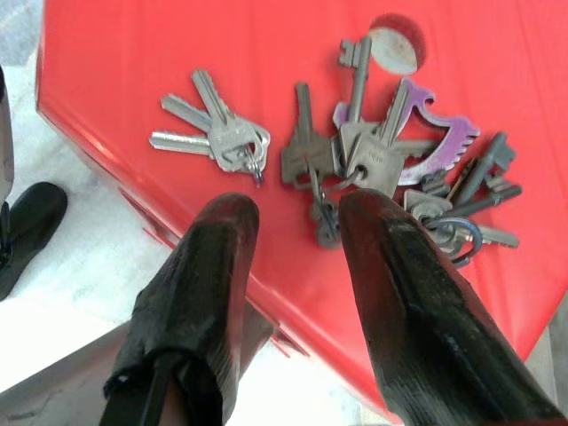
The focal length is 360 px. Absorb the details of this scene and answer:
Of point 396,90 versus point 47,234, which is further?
point 47,234

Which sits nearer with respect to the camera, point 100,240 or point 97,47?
point 97,47

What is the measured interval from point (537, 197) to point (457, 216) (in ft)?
0.147

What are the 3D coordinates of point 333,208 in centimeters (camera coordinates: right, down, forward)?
(1.9, 0.0, 13.5)

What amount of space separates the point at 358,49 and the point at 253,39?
1.86 inches

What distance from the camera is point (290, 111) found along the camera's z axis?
15.2cm

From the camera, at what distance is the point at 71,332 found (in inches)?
22.10

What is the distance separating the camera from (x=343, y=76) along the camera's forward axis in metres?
0.160

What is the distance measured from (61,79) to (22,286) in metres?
0.563

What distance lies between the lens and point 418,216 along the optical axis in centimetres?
14.4

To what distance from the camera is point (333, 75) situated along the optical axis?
0.159m

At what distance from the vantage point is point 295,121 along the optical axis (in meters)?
0.152

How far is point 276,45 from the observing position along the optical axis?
161 millimetres

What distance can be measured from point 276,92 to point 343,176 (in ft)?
0.156

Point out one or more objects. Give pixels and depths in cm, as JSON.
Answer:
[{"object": "purple bottle-opener-shaped tag", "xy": [439, 138], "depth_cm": 16.0}]

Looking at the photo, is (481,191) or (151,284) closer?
(151,284)

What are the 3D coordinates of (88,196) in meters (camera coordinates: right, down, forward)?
(-0.318, -0.019, 0.582)

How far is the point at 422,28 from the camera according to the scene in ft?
0.571
